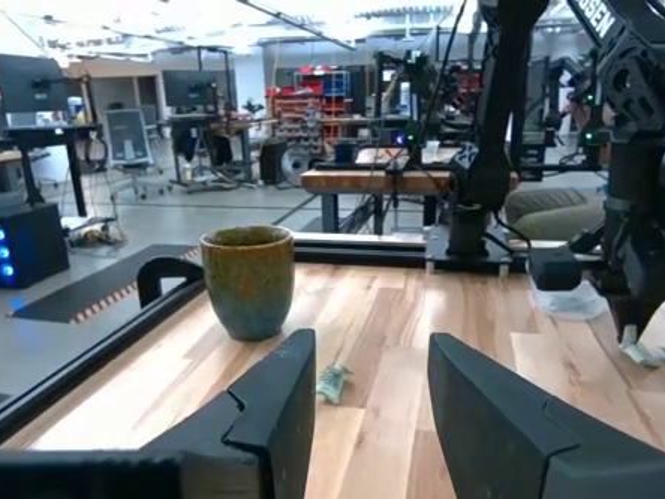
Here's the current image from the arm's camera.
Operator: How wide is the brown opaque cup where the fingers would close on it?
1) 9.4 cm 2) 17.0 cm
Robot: 1
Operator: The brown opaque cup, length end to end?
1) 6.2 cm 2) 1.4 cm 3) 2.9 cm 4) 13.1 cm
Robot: 4
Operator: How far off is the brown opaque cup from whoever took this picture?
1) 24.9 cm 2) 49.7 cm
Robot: 2
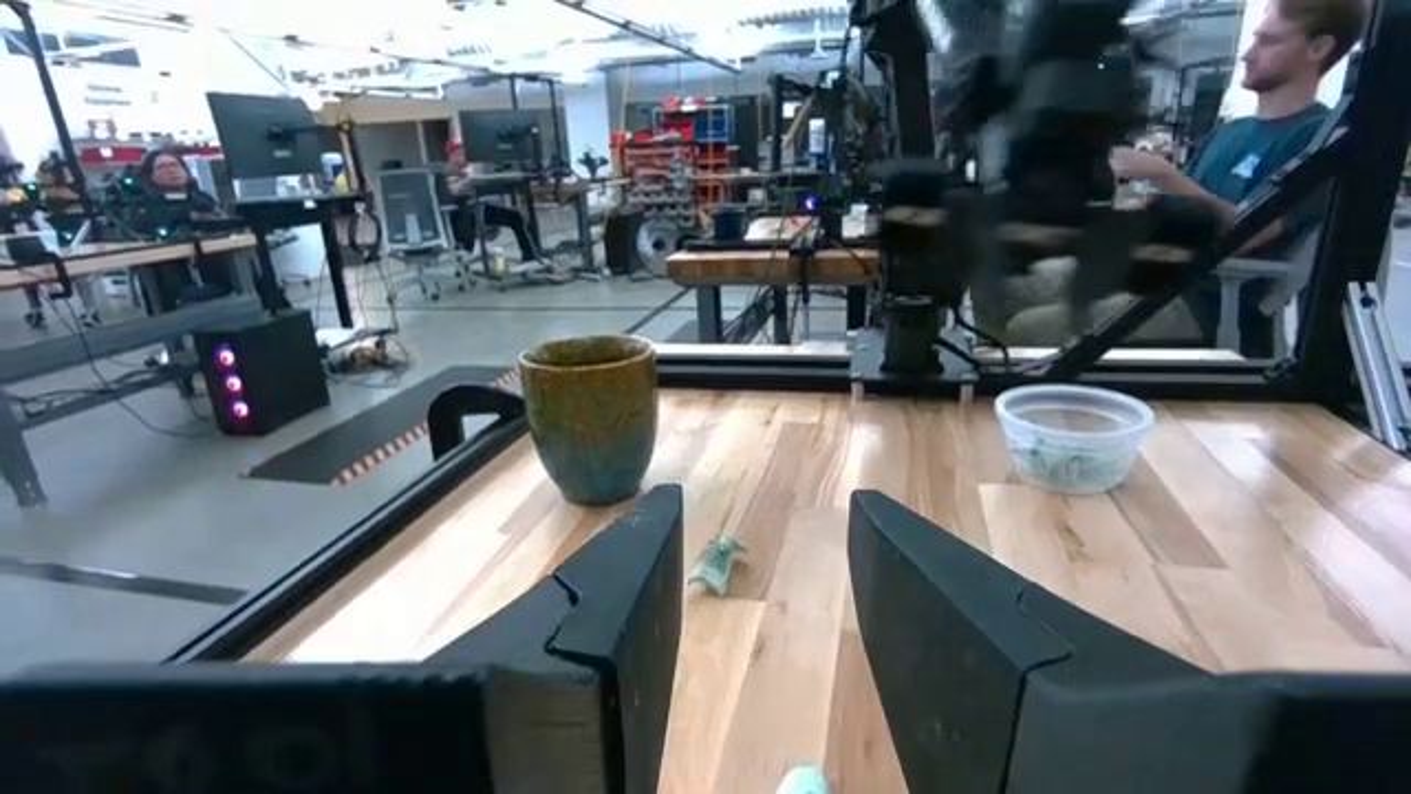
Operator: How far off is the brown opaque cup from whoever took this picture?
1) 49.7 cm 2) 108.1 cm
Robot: 1
